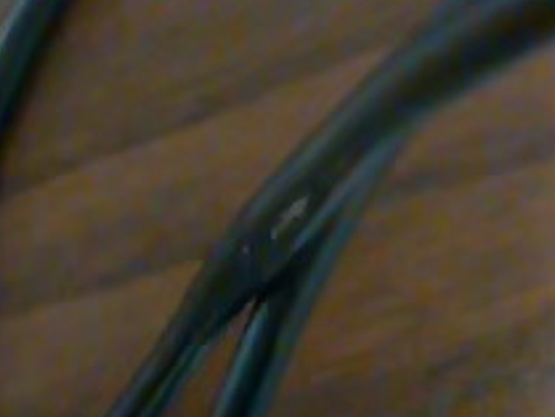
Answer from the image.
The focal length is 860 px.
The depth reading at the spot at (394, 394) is 9.5 cm.
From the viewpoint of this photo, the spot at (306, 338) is 9.6 cm away.
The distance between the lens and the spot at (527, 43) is 9.4 cm.
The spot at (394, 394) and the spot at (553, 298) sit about 1.8 cm from each other.
